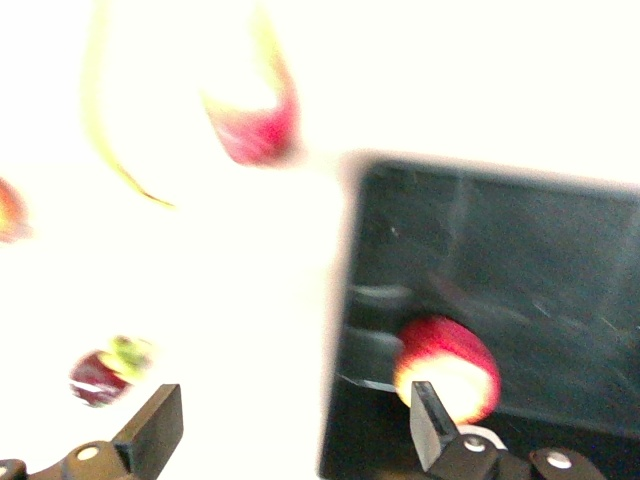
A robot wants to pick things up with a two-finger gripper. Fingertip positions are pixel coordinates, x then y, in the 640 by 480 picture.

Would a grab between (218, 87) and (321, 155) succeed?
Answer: No

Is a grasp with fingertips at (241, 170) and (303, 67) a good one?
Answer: Yes

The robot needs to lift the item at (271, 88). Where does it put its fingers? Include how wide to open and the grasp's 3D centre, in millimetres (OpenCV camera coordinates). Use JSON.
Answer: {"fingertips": [[199, 111], [316, 79]], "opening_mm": 89, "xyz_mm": [-47, -104, 270]}

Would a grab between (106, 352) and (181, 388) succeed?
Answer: No

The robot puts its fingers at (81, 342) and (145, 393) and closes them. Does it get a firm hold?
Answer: Yes

